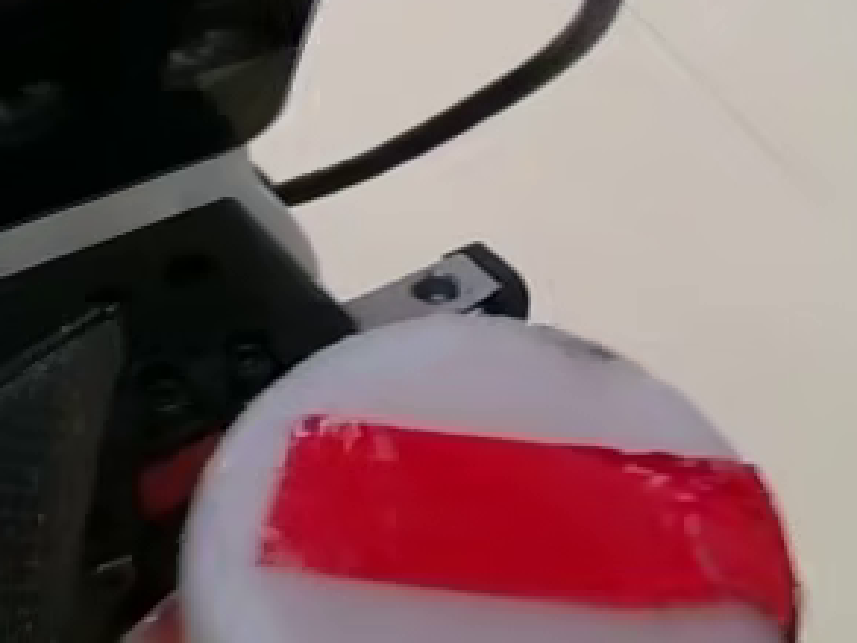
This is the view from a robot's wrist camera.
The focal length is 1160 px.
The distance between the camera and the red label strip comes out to 8.3 centimeters.
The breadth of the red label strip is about 1.2 centimeters.
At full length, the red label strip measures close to 3.7 centimeters.
